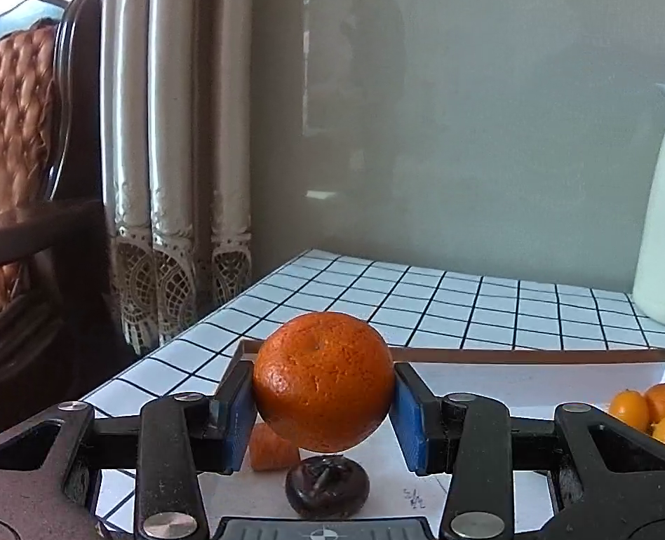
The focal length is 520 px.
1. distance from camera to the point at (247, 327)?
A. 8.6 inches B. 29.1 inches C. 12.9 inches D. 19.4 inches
D.
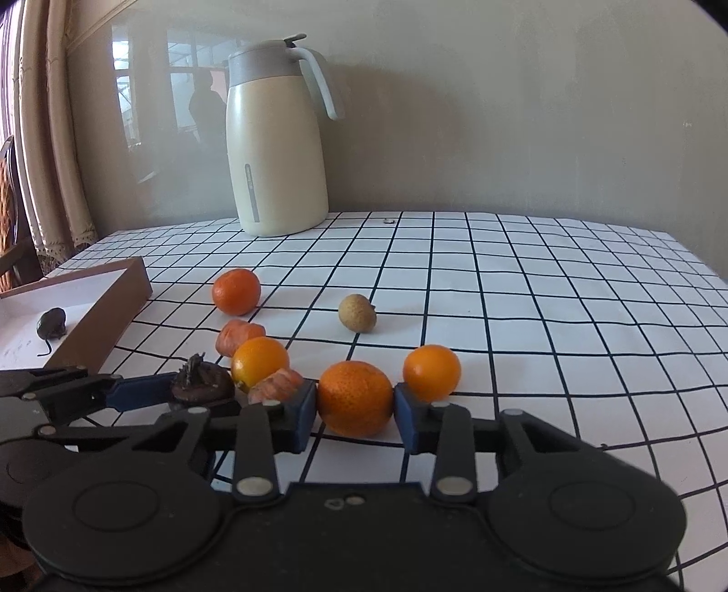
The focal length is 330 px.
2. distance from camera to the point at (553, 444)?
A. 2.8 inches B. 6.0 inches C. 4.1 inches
A.
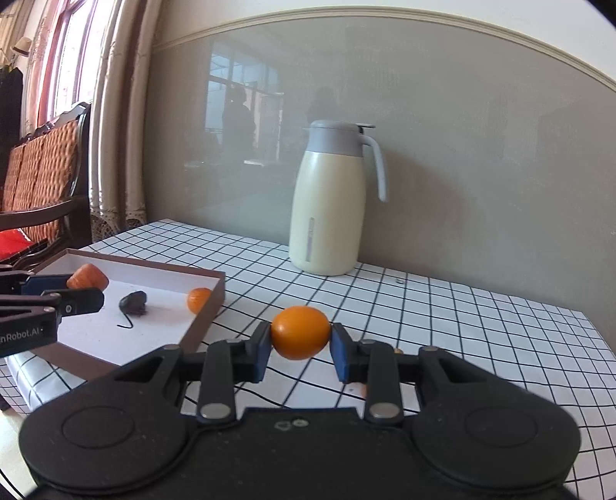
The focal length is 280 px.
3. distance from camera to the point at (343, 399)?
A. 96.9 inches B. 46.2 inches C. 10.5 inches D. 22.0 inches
C.
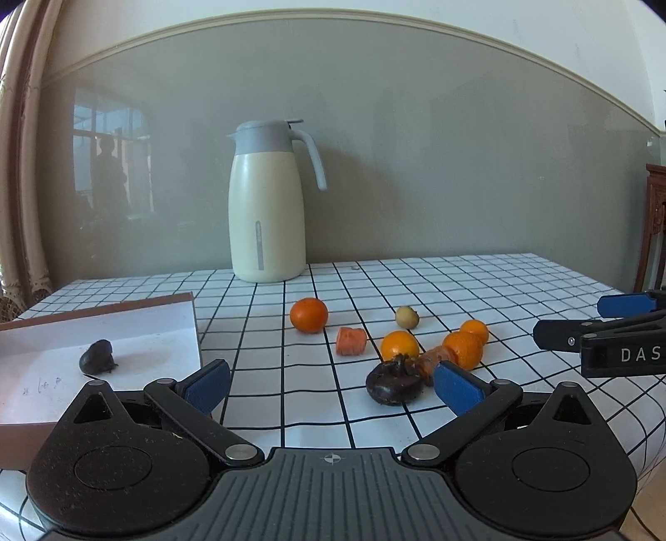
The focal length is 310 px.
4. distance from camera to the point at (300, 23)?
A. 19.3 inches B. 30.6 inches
A.
